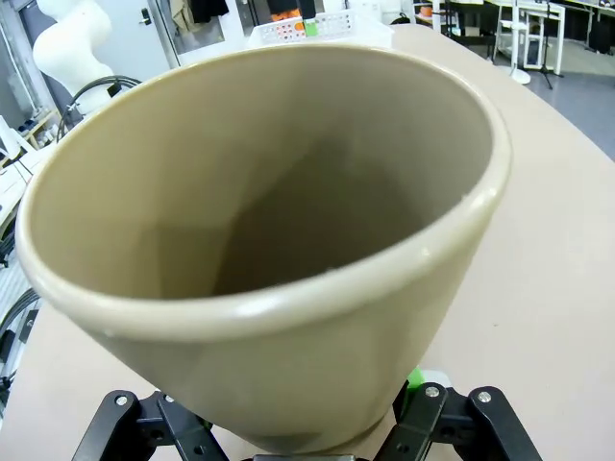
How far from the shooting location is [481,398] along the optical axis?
0.093 m

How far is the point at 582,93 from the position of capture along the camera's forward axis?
2.073 m

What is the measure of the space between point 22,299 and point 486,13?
3084 mm

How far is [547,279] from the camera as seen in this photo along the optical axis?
19.5 centimetres

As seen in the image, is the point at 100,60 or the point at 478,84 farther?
the point at 100,60

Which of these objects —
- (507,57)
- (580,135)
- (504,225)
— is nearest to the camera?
(504,225)

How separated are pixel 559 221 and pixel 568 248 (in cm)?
2.9

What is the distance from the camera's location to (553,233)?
0.717 ft

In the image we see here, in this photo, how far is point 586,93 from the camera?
6.813 ft

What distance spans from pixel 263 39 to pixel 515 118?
0.487 meters

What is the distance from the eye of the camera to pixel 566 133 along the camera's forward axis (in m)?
0.305

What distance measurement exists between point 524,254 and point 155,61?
4159mm

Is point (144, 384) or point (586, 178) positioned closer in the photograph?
point (144, 384)

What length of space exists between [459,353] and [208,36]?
407.7 centimetres

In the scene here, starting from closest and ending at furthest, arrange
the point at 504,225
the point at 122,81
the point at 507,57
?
the point at 504,225 → the point at 122,81 → the point at 507,57

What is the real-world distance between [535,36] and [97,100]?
325.1 centimetres

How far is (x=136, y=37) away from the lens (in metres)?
3.066

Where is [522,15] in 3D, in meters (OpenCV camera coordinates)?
(1.797, -1.921, 2.088)

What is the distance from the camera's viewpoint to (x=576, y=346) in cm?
15.9

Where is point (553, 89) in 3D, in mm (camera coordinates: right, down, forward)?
(1996, -1257, 2149)

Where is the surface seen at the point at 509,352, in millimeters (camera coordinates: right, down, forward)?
(114, 62, 169)

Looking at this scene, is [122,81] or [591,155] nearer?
[591,155]

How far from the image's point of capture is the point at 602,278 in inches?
7.19
